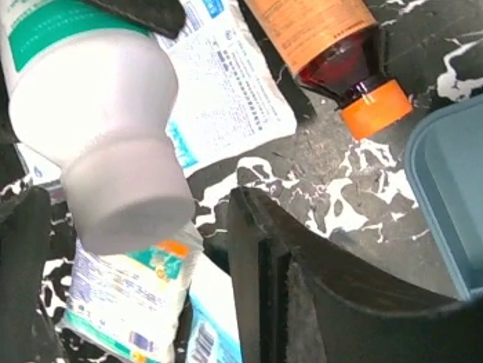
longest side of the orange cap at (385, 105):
27 millimetres
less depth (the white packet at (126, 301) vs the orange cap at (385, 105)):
The orange cap
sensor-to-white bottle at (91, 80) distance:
129 millimetres
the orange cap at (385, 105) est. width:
16 millimetres
